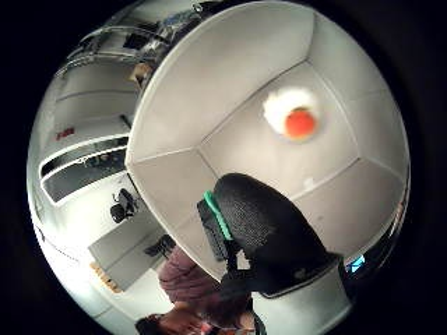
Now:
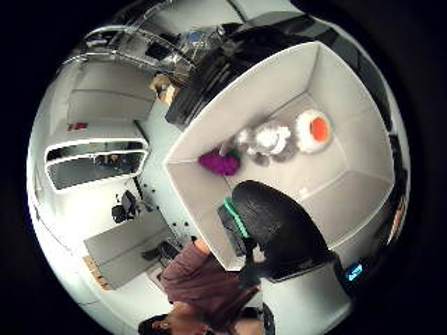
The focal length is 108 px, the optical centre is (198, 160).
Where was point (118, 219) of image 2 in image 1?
[117, 219]
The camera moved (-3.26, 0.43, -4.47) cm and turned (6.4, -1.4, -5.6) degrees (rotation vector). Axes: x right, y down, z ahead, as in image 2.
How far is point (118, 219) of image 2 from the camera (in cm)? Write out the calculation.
In image 1: (117, 219)
Lens distortion: too large to triangulate
Depth: about 64.5 cm
